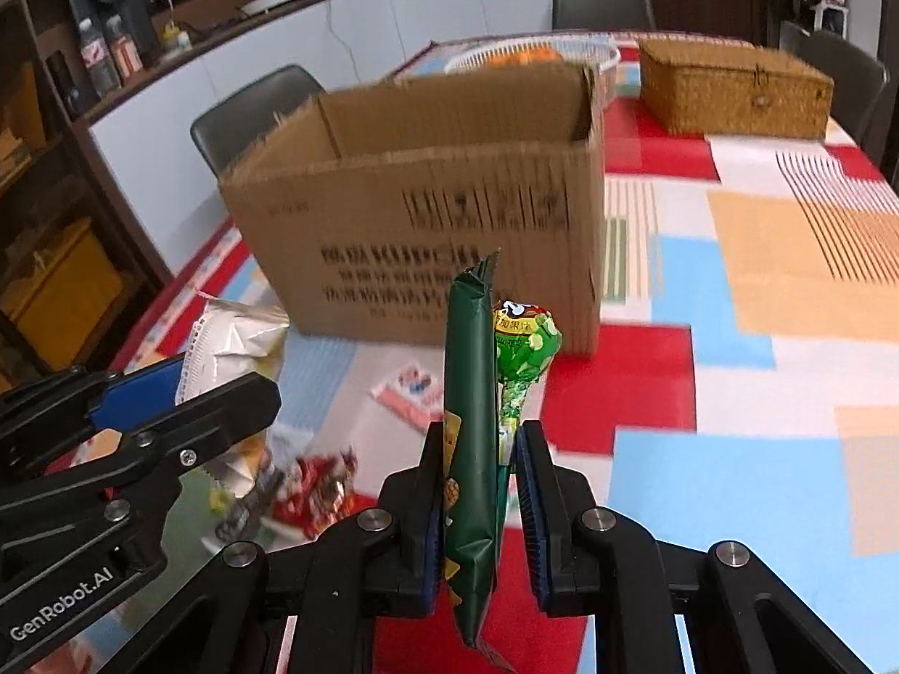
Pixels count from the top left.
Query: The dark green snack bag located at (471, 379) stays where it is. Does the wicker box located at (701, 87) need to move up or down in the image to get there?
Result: down
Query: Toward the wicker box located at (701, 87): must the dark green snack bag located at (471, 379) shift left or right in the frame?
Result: right
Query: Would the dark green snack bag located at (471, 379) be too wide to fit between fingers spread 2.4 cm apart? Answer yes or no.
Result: no
